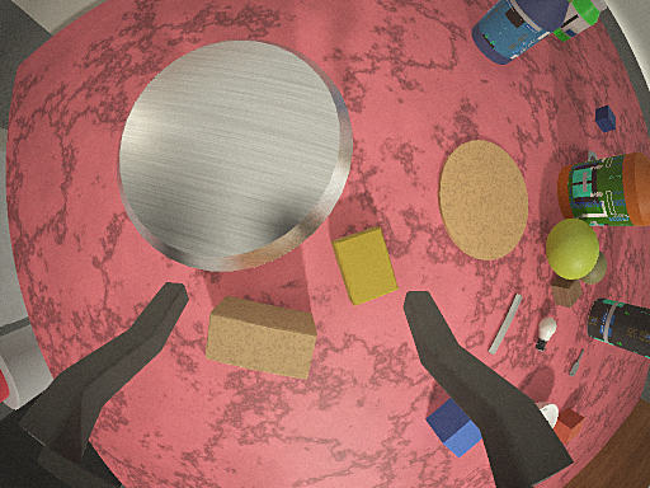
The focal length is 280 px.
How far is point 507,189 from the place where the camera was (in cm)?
19.8

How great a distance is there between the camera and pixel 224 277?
0.18 meters

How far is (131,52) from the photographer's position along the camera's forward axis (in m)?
0.16

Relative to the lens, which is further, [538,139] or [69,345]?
[538,139]

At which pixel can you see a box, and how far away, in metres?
(262, 337), 0.142 metres

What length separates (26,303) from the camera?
0.507 feet

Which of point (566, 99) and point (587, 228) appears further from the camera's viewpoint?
point (566, 99)

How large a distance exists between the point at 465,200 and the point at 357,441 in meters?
0.22

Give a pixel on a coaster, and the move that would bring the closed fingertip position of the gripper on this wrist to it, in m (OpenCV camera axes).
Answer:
(483, 200), offset (0.139, -0.056, 0.092)

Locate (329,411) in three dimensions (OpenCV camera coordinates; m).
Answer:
(0.004, 0.133, 0.193)

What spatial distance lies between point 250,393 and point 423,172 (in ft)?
0.69

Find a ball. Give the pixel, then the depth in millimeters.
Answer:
[571,248], 167 millimeters

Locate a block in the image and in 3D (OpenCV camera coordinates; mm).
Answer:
(364, 264), at (25, 13, 171)

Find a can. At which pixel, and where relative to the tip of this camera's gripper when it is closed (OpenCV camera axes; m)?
(234, 154), offset (-0.009, -0.042, -0.044)

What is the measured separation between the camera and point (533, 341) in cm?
21.5

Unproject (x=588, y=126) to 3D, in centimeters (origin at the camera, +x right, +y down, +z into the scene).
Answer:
(34.3, -15.3, 21.8)

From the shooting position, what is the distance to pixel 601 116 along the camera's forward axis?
21.0cm

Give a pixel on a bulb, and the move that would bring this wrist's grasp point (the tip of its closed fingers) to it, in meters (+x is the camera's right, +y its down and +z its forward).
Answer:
[545, 332], offset (0.228, 0.065, 0.097)

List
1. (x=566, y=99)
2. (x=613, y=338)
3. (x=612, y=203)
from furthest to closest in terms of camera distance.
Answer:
(x=566, y=99) > (x=613, y=338) > (x=612, y=203)

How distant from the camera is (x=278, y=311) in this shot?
0.17 metres

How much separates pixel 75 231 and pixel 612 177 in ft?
1.50

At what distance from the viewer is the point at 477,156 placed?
0.633ft

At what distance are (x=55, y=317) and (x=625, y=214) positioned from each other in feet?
1.69
